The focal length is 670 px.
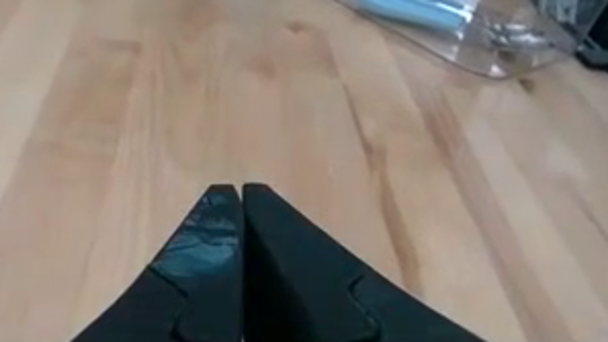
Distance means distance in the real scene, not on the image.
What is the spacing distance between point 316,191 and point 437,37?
0.255 metres

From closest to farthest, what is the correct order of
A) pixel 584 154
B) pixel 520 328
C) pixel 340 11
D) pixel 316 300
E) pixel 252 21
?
1. pixel 316 300
2. pixel 520 328
3. pixel 584 154
4. pixel 252 21
5. pixel 340 11

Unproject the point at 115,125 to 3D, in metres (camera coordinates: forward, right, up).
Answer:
(0.360, -0.105, 0.025)

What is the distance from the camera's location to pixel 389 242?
13.34 inches

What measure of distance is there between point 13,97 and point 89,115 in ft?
0.152

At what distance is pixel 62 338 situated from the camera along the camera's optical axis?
0.245 metres

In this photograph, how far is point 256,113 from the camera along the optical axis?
404mm

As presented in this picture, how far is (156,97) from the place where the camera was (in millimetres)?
393

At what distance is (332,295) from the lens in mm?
72

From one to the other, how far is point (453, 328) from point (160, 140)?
30.7 cm

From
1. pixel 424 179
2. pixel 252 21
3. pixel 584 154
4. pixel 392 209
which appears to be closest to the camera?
pixel 392 209

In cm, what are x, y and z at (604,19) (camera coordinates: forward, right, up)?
(81.3, 33.3, 17.4)

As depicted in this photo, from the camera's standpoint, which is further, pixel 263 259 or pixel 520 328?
pixel 520 328

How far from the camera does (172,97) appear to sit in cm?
39.8

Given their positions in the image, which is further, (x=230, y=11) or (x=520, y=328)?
(x=230, y=11)

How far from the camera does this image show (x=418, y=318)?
0.225 ft

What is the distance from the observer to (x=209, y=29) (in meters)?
0.487

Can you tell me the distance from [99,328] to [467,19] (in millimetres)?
571

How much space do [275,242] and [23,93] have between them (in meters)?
0.326

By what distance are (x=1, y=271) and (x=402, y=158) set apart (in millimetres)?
235

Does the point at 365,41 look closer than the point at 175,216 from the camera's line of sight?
No

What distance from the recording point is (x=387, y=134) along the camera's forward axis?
1.385 ft

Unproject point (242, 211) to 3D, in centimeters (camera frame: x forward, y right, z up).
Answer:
(9.5, -0.9, -0.6)
